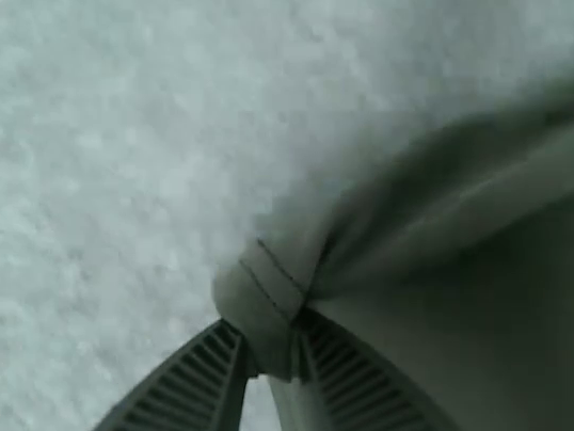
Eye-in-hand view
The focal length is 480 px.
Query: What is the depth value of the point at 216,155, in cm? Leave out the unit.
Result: 18.2
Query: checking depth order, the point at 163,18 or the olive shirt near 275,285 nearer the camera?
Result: olive shirt near 275,285
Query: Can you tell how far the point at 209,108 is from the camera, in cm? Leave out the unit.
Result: 18.5
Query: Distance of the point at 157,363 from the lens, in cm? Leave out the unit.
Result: 17.6
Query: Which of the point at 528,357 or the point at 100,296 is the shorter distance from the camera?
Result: point at 528,357
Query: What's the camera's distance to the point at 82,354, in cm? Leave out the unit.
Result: 18.4
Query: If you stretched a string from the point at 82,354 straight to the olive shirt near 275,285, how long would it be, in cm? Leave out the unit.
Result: 9.1
